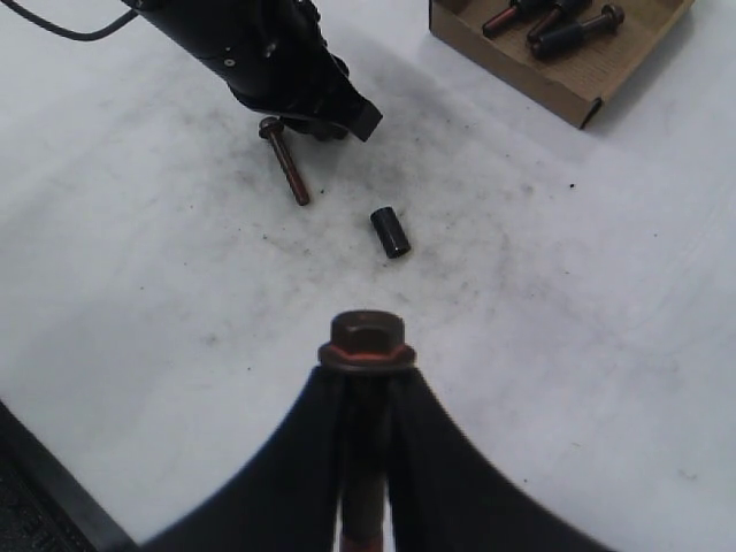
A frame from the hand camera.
The Euclidean distance from the bolt at 366,343 to the surface at 457,347 measures 0.278 m.
Between the surface at 47,315 and the bolt at 366,343, the one that lies farther from the camera is the surface at 47,315.
In this image, the depth of the surface at 220,151 is roughly 0.445 m.
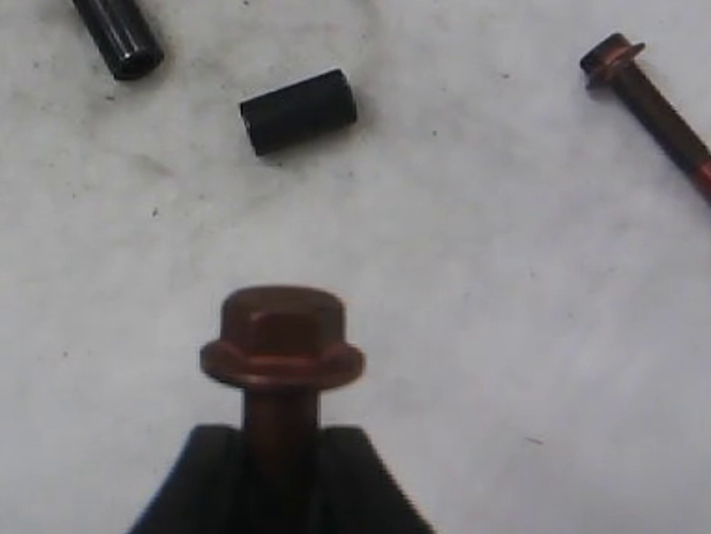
The Euclidean distance from the surface at 362,77 to the bolt at 278,363 measures 0.199 m.
Between the bolt at 278,363 and the surface at 362,77, the one that lies farther from the camera is the surface at 362,77.
In this image, the depth of the surface at 439,357 is roughly 0.281 m.
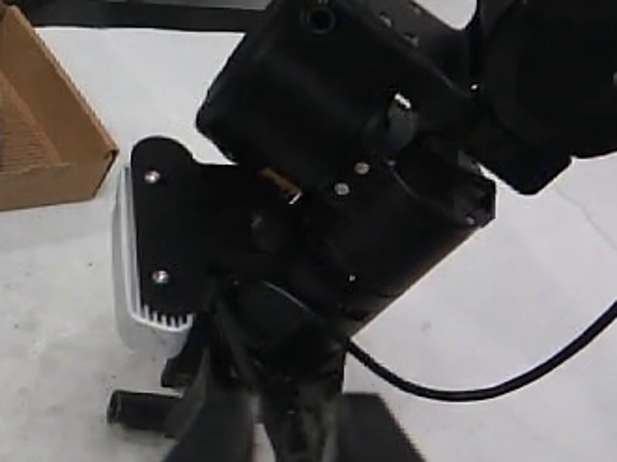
The Euclidean distance from the surface at 191,367 to the surface at 157,32 measures 0.431 m.
Between the surface at 156,332 and the surface at 191,367, the one that lies farther from the camera is the surface at 191,367.
In this image, the depth of the surface at 202,150 is roughly 0.676 m.
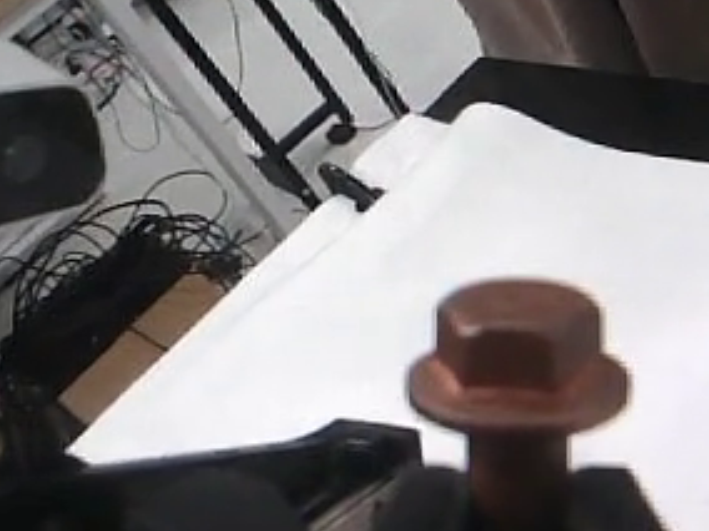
The Euclidean distance from the surface at 700,330 to the surface at 520,228 measures 0.161 m.
Between the surface at 572,170 and the surface at 91,509, the one that lies farther from the camera is the surface at 572,170.
In this image, the depth of the surface at 215,120 is roughly 2.084 m.
